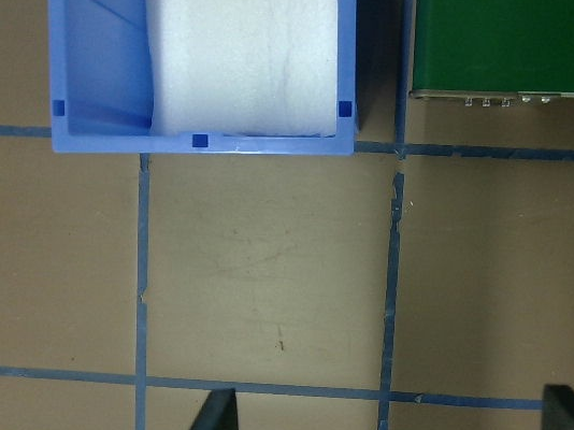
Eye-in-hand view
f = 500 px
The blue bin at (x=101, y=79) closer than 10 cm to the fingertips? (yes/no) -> No
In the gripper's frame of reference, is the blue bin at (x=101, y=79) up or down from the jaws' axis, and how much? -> Up by 13.7 cm
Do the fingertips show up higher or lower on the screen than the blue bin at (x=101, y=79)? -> Lower
